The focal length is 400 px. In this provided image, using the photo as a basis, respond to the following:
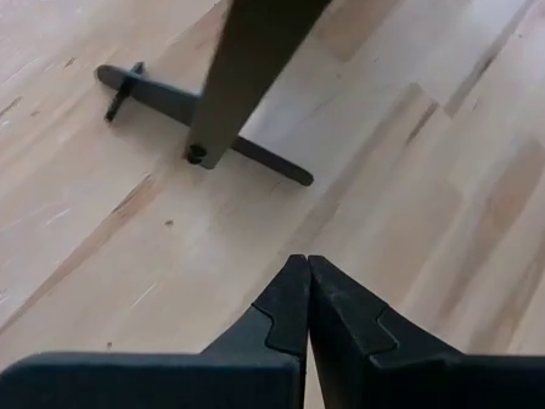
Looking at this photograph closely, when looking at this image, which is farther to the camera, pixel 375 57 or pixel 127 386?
pixel 375 57

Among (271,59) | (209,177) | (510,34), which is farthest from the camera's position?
(510,34)

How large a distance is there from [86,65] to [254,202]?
123 mm

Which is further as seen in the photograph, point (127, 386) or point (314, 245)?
point (314, 245)

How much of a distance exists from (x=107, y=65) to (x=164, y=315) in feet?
0.455

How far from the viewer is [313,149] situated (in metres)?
0.256

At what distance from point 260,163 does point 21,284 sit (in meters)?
0.144

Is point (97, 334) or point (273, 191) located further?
point (273, 191)

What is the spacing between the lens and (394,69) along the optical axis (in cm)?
28.4

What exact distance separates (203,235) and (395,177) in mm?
138

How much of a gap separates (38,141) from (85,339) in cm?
10.7

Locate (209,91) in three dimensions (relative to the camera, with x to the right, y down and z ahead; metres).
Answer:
(-0.020, -0.036, 0.128)

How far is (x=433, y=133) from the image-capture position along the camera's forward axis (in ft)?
0.942

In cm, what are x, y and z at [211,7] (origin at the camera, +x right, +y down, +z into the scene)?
(-3.9, -12.4, 24.9)

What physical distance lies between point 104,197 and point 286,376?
20.3 centimetres

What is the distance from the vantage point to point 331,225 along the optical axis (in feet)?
0.828

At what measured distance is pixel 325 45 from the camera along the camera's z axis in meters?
0.270

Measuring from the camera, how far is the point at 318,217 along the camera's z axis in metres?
0.251

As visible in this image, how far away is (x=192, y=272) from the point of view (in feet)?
0.731

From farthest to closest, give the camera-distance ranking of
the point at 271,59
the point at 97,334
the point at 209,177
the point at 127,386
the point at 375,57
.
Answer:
the point at 375,57
the point at 209,177
the point at 97,334
the point at 271,59
the point at 127,386

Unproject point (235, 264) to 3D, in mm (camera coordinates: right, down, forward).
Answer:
(-22, 35, 231)

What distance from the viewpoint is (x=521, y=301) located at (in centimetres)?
29.0

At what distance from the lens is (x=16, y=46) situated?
0.698ft
